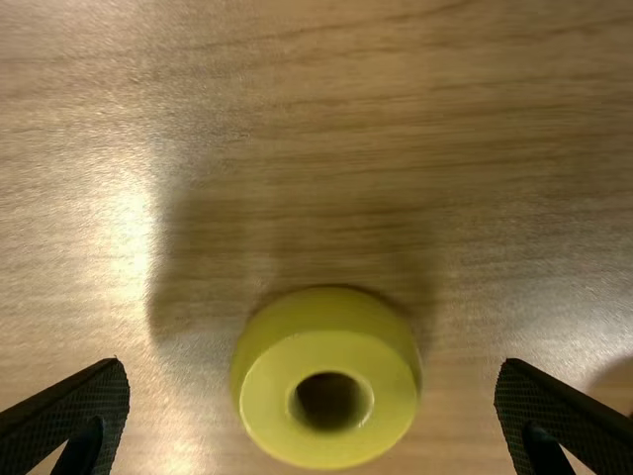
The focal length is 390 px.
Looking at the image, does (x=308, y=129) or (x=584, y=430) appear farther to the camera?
(x=308, y=129)

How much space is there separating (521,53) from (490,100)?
11 millimetres

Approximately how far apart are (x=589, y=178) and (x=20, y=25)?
13.1 cm

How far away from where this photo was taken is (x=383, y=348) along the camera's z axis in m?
0.09

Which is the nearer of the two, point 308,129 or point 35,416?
point 35,416

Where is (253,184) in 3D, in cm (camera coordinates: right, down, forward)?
(-1.3, -1.3, 9.1)

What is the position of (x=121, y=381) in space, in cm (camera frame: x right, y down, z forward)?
(-4.6, 3.5, 9.3)

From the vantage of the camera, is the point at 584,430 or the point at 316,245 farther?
the point at 316,245

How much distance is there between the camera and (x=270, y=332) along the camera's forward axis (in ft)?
0.29

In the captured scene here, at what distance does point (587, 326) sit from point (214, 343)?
10.5 centimetres

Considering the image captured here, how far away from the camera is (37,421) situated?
66 mm

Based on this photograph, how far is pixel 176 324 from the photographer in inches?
4.10

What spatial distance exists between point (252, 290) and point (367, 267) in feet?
0.10

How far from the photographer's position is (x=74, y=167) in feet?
0.29

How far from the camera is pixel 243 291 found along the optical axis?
10.1 centimetres

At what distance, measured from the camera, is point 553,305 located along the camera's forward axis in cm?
10.4

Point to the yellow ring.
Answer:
(267,406)

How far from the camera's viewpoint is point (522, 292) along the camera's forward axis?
0.337 ft
